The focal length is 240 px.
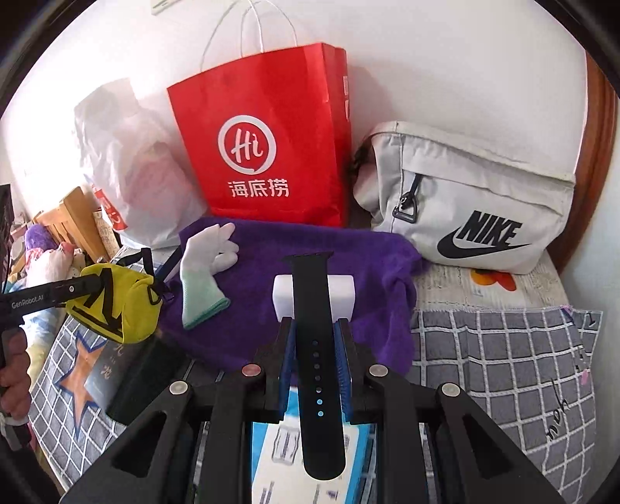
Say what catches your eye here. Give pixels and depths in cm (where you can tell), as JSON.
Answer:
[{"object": "black watch strap", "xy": [316, 349], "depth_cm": 10.8}, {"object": "grey sling bag", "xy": [465, 216], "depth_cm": 24.3}, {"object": "purple towel", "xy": [271, 310]}, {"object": "white glove", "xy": [205, 271], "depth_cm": 29.2}, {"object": "white foam block", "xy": [341, 295], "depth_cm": 22.7}, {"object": "blue-and-white packet", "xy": [271, 458], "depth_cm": 12.2}]

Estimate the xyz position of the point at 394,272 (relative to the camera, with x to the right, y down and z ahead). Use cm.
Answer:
(9.1, 1.0, 26.3)

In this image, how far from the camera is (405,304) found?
0.23 m

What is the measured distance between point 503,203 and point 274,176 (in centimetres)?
29.7

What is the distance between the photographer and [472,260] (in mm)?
273

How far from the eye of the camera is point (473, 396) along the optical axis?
0.564 ft

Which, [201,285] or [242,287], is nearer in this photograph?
[201,285]

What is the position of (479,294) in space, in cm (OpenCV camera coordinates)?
(22.1, 4.0, 26.4)

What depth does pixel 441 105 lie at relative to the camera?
269 millimetres

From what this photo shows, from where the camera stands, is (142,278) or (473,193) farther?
(473,193)

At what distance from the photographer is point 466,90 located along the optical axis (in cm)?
23.6

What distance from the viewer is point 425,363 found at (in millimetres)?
213

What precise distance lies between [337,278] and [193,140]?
0.913 feet

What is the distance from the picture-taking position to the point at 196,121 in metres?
0.26

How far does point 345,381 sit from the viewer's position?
7.5cm

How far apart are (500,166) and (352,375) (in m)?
0.30

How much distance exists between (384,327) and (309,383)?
6.31 inches

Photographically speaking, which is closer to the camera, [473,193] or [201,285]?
[473,193]
